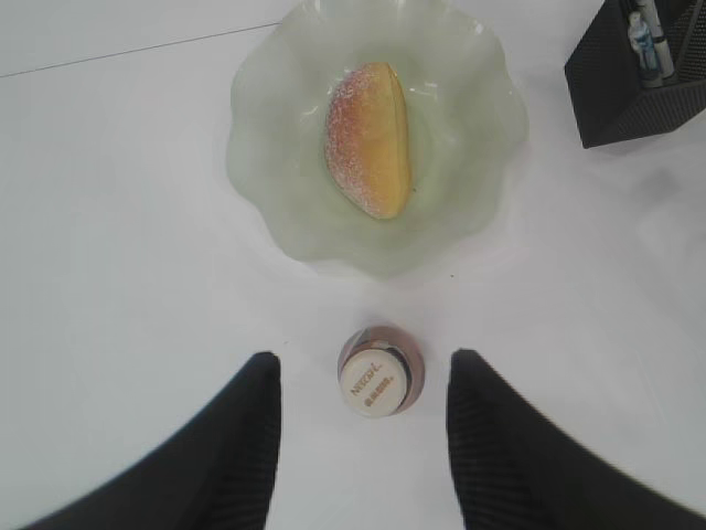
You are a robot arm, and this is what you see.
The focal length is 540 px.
estimated depth of the spot at (170, 398)	44 centimeters.
the spot at (41, 241) z-depth	47 centimeters.
3D distance between the spot at (41, 241) and the spot at (308, 472)	30 centimeters.
the spot at (413, 273) z-depth	43 centimeters.
viewer distance to the spot at (377, 182)	39 centimeters.
